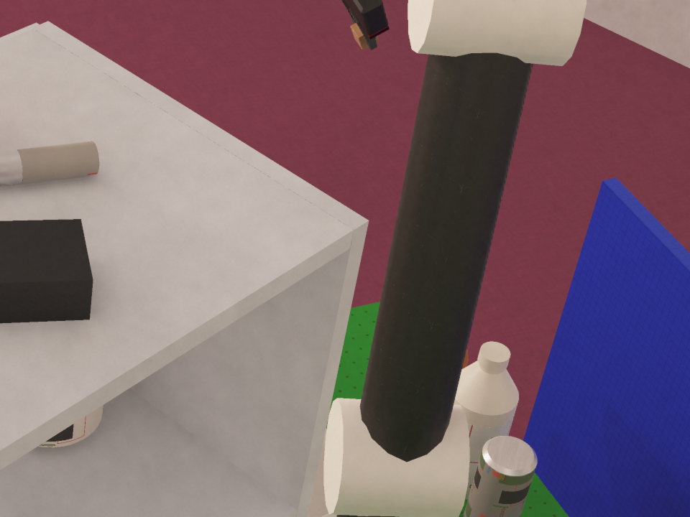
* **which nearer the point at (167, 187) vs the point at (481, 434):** The point at (167, 187).
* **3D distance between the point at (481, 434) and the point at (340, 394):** 207 millimetres.
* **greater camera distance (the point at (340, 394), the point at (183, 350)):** The point at (340, 394).
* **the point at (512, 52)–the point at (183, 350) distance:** 506 millimetres.
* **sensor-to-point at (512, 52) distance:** 1283 millimetres.
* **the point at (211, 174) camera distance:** 967 millimetres.
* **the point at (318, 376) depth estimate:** 1018 millimetres.
